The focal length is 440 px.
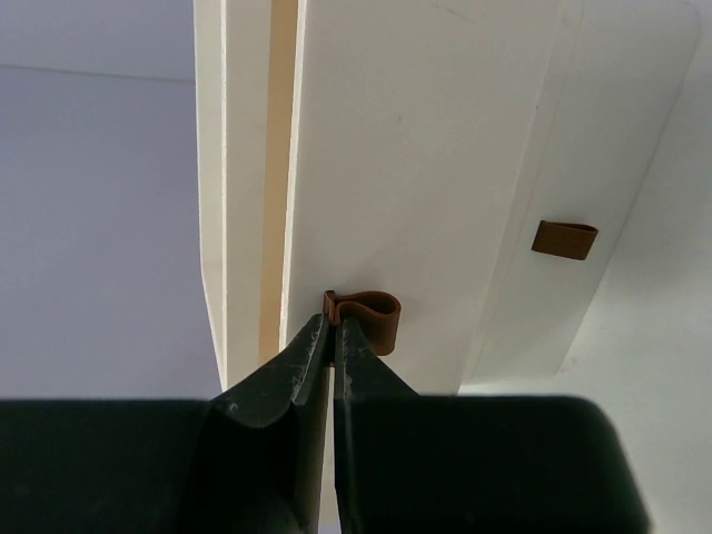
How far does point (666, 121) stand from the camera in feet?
0.81

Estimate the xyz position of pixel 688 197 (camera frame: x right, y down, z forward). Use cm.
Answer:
(18.6, -4.2, 23.8)

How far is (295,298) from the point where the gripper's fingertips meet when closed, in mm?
17

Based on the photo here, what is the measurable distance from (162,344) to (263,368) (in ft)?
1.71

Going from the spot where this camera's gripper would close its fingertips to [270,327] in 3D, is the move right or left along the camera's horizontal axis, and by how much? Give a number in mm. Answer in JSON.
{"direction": "left", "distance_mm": 45}

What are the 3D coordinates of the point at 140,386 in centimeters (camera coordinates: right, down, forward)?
(-26.5, 14.1, 54.2)

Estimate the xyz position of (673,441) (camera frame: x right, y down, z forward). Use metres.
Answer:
(0.183, 0.095, 0.244)

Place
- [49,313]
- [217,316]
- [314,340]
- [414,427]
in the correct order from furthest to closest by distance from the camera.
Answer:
[49,313]
[217,316]
[314,340]
[414,427]

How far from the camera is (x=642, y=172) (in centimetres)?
26.1

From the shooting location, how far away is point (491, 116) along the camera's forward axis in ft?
0.46

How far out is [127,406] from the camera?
0.109ft

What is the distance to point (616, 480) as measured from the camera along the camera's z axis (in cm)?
3.1

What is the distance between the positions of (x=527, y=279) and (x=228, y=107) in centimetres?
21.4

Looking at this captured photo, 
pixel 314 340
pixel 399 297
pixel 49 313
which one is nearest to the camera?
pixel 314 340

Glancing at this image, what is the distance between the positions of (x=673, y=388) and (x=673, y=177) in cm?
12.1

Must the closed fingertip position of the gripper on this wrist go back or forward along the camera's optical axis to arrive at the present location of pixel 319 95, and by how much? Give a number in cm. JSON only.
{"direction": "back", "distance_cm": 2.3}

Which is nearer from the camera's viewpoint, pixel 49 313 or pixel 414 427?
pixel 414 427

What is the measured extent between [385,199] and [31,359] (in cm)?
56.3

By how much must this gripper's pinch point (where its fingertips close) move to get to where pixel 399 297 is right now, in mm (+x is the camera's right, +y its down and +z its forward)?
(24, -8, 14)

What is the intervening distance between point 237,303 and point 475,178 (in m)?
0.17

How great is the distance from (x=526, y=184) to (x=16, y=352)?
590 mm

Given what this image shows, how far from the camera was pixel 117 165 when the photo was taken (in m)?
0.59

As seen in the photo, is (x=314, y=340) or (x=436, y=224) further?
(x=436, y=224)

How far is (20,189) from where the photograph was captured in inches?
21.76

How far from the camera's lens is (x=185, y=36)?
527 mm

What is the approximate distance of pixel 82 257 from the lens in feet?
1.82

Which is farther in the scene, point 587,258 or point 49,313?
point 49,313
